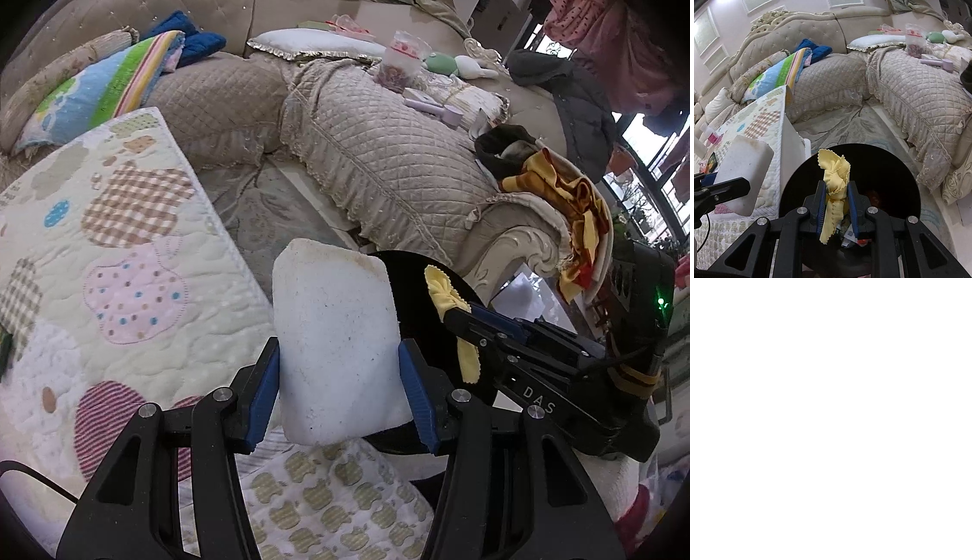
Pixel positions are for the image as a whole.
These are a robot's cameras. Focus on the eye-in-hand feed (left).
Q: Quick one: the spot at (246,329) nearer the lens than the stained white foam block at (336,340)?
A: No.
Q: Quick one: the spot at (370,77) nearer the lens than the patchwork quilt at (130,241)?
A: No.
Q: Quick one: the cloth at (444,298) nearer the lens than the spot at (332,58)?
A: Yes.
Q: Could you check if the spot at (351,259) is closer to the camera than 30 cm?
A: Yes.
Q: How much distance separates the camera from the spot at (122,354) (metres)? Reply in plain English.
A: The camera is separated from the spot at (122,354) by 0.133 m.
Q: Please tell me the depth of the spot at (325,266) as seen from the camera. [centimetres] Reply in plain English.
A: From the viewpoint of this photo, the spot at (325,266) is 11.5 cm away.
